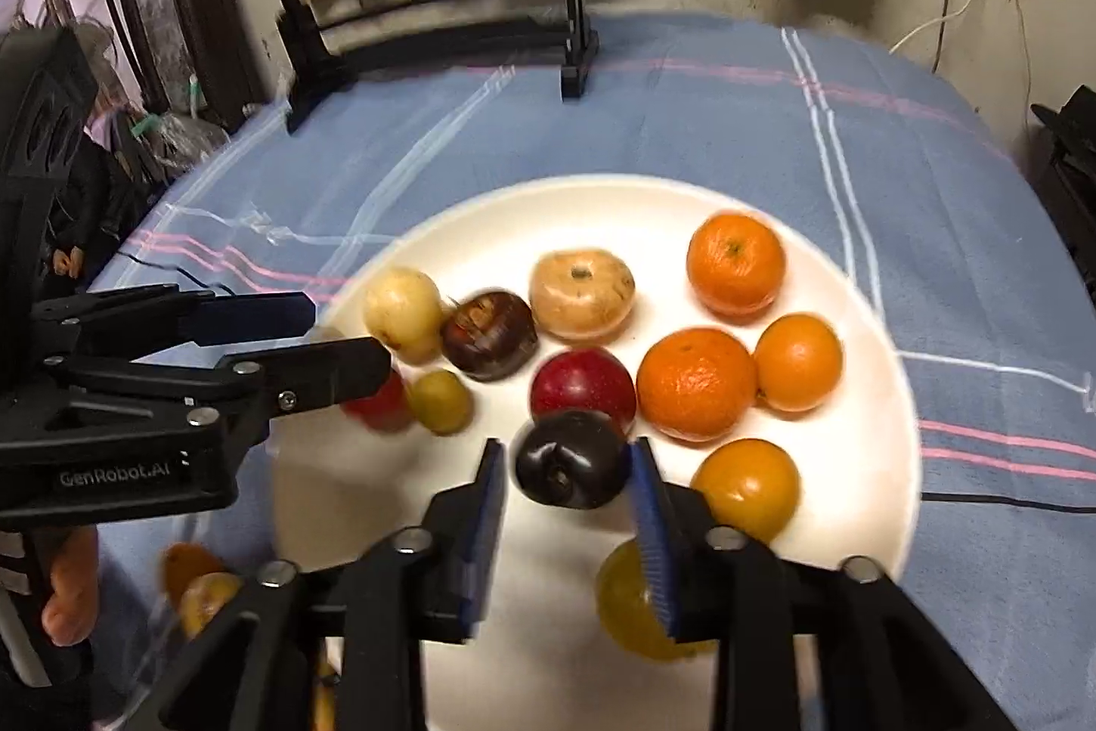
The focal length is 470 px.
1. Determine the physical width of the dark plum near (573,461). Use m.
0.030
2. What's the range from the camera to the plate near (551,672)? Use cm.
12.6
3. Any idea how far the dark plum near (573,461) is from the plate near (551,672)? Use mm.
85
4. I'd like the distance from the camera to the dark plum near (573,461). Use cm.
10.9
